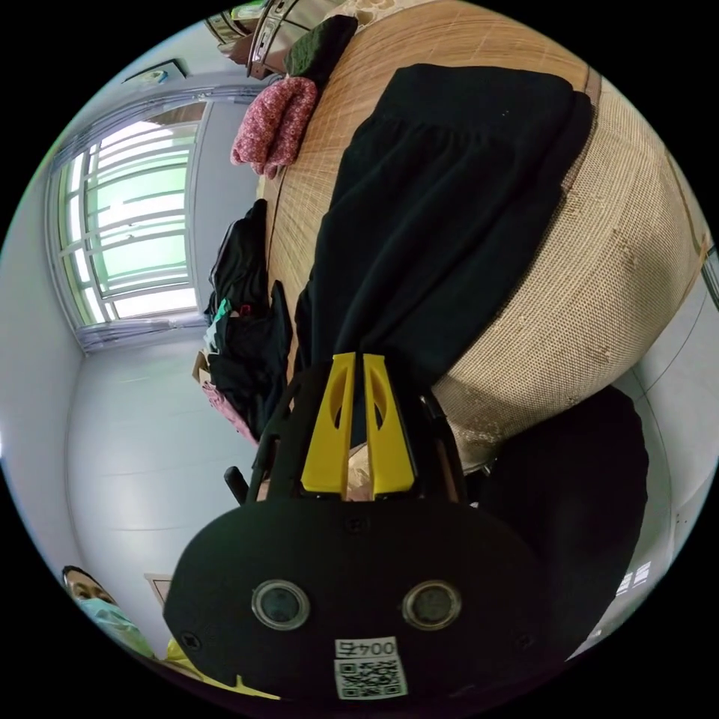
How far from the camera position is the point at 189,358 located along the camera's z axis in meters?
2.407

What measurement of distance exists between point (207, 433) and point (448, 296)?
8.536 ft

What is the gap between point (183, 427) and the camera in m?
1.837

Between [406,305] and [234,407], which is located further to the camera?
[234,407]

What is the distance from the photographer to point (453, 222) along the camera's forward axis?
0.117m

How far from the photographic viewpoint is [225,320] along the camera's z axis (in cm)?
83.2

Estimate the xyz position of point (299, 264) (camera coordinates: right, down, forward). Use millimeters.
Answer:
(-150, -257, 497)

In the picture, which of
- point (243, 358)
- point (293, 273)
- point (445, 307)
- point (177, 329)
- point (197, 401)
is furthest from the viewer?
point (177, 329)

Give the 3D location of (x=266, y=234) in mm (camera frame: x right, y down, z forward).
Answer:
(-472, -672, 906)

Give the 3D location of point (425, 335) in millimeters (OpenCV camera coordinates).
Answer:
(56, -23, 165)

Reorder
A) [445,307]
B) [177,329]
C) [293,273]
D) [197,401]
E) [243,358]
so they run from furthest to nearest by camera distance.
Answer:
1. [177,329]
2. [197,401]
3. [243,358]
4. [293,273]
5. [445,307]

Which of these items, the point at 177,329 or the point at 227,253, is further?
the point at 177,329

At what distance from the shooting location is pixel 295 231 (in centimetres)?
50.3

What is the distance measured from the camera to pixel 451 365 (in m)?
0.157

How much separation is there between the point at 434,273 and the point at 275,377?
0.768 metres

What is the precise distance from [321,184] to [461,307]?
41.3 cm

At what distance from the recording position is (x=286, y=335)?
620 millimetres

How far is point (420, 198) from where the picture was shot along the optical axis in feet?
0.429

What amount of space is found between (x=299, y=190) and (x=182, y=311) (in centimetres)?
327.5

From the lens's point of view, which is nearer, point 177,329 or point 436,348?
point 436,348

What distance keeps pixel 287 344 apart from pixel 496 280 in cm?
61.9

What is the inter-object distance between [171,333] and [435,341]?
3.825m

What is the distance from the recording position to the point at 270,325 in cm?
79.3
